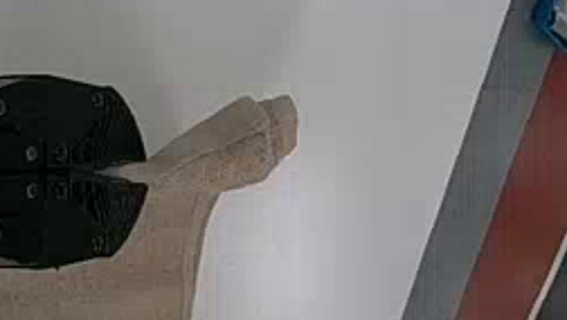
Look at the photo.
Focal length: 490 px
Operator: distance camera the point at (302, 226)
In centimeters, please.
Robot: about 43.7 cm
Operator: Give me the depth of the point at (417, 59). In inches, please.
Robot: about 16.7 in
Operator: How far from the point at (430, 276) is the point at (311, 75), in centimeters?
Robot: about 196.2 cm
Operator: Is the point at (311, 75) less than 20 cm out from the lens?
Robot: nope
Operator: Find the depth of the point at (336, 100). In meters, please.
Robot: about 0.398 m
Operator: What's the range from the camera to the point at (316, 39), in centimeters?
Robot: about 36.4 cm
